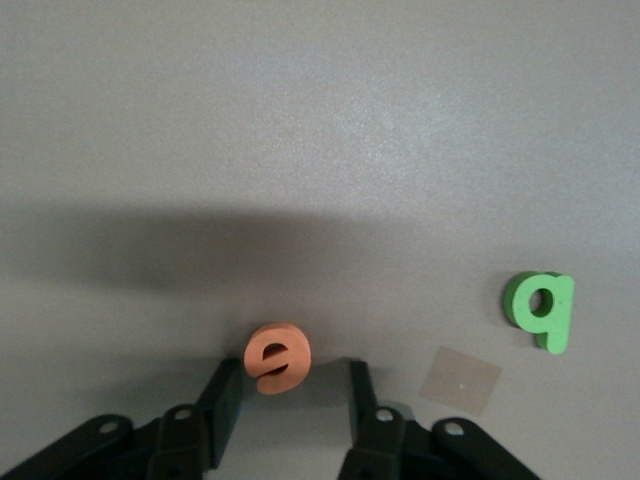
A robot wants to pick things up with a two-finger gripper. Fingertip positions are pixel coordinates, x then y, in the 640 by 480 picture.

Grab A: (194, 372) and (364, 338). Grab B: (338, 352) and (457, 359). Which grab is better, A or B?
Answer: A

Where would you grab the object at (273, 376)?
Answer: [[220, 349], [338, 361]]

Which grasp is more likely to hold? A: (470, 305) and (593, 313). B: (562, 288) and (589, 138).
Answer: A

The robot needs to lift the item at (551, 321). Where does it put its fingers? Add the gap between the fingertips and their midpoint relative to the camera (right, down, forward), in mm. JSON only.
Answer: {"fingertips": [[478, 305], [585, 312]], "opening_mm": 47, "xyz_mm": [87, 28, 159]}

